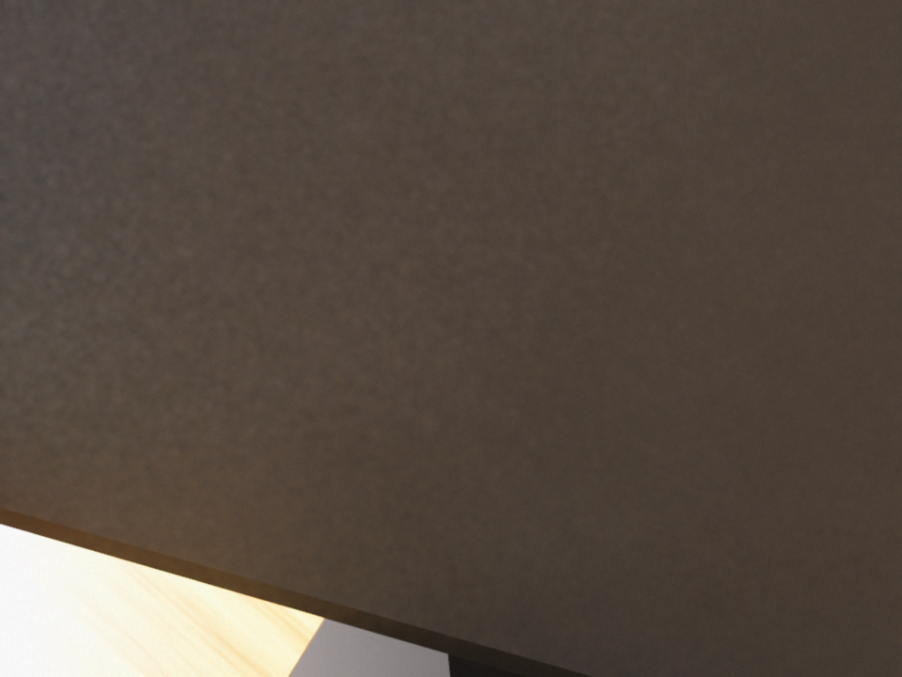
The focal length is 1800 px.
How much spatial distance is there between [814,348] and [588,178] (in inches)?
3.03

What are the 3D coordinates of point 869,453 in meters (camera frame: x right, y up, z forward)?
(0.117, -0.032, 0.504)

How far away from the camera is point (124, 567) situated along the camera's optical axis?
80.2 centimetres

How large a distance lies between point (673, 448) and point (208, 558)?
20.9 centimetres

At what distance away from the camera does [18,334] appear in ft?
2.056

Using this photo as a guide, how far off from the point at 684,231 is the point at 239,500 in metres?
0.223

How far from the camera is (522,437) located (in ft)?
1.826

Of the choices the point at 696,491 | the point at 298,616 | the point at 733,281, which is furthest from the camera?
the point at 298,616

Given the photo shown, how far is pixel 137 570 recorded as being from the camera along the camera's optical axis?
800 millimetres

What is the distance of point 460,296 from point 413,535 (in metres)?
0.112

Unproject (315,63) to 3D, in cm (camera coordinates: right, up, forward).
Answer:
(-3.8, 7.6, 49.7)

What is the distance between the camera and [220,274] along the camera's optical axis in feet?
1.857

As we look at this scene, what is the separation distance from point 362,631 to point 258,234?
0.255 m

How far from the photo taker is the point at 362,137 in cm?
50.7

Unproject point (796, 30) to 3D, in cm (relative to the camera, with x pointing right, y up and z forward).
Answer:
(8.3, 7.4, 43.1)

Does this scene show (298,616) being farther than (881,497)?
Yes

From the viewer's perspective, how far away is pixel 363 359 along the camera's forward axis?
1.850 feet

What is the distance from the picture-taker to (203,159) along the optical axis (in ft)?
1.764

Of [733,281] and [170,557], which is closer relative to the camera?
[733,281]

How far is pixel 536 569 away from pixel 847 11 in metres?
0.238

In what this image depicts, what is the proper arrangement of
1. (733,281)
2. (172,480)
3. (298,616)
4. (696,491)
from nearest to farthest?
(733,281) < (696,491) < (172,480) < (298,616)

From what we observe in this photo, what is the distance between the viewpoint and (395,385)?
0.565m
